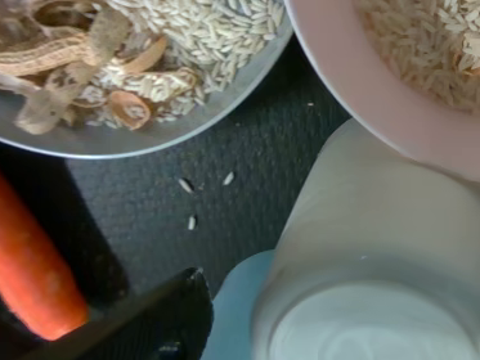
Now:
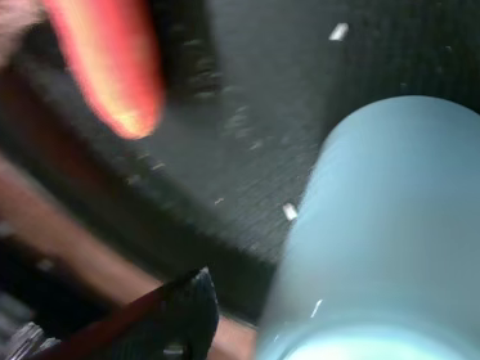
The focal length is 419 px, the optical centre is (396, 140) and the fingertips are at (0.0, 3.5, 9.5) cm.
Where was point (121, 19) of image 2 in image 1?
[32, 268]
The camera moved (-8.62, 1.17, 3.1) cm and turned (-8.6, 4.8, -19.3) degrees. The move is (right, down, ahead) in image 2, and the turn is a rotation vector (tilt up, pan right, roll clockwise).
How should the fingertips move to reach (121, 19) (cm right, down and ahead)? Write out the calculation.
Same point in image 1: (32, 268)
Lens distortion: small
Corrected for the turn = (32, 268) rotated by (8.6, -4.8, 19.3) degrees = (-42, 70)
Shift in x = -42 − 121 = -163 px
Pixels from centre = -42 − 396 = -438 px
Depth = (focal length × move right − pixels from centre × move ahead) ÷ shift = (419 × (-8.62) − (-438) × 3.1) ÷ (-163) = (-3611.78 − (-1357.8)) ÷ (-163) = -2253.98 ÷ (-163) = 13.8 cm
Right of the camera = (x − centre x) × depth ÷ focal length = (121 − 396) × 13.8 ÷ 419 = -9.1 cm
Down from the camera = (y − centre y) × depth ÷ focal length = (19 − 140) × 13.8 ÷ 419 = -4.0 cm
Offset = (right, down, depth) − fingertips = (-9.1, -4.0, 13.8) − (0.0, 3.5, 9.5) = (-9.1, -7.5, 4.3) cm
If I closed now, would that point be between the fingertips? no
